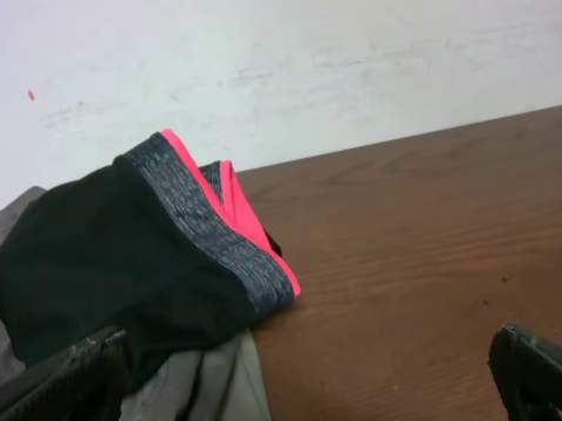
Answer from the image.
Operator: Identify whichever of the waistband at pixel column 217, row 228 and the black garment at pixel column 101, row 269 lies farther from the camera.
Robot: the waistband
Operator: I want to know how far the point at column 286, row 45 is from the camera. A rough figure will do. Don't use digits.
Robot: fifty-five centimetres
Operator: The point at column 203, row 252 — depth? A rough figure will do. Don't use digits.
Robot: twenty-eight centimetres
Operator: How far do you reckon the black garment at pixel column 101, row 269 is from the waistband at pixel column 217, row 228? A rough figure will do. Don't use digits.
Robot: nine centimetres
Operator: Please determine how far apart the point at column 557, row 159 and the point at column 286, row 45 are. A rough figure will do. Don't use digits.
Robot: forty-two centimetres
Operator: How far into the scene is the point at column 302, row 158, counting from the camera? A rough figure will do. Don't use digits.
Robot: sixty-four centimetres
